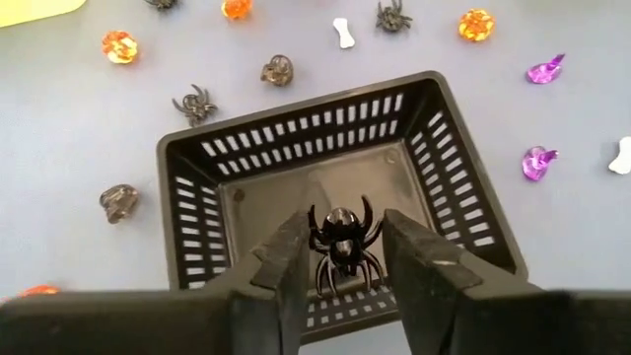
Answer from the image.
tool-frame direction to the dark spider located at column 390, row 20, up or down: Up
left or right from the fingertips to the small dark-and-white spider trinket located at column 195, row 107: Left
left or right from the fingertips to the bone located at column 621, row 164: Right
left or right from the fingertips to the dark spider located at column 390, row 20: Right
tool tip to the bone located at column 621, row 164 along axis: 4 inches
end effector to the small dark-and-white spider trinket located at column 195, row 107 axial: 5 inches
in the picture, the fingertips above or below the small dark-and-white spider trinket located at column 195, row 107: Below
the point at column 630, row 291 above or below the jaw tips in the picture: Below
